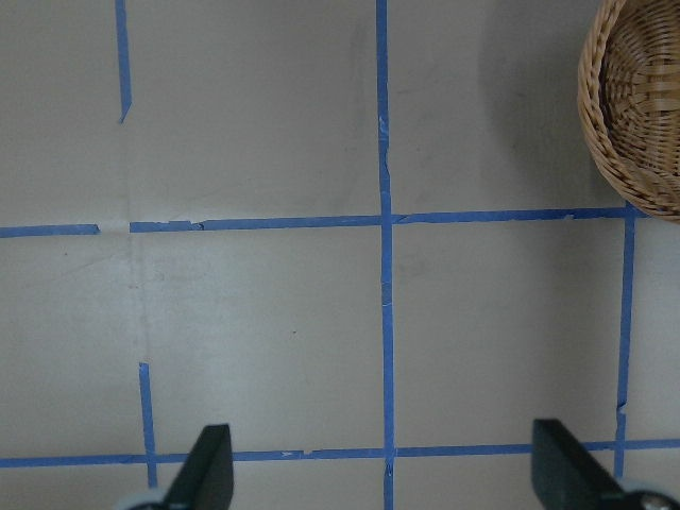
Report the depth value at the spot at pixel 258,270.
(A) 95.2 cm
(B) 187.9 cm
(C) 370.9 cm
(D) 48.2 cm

(D) 48.2 cm

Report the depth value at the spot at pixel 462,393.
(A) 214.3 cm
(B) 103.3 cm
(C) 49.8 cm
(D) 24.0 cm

(C) 49.8 cm

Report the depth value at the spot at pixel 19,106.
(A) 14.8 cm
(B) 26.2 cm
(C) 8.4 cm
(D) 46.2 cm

(D) 46.2 cm

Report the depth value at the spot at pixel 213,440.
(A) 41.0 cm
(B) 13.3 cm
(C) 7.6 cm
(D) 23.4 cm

(B) 13.3 cm

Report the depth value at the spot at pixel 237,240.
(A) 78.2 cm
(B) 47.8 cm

(B) 47.8 cm

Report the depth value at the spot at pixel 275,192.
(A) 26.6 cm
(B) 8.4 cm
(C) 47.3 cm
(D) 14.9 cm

(C) 47.3 cm

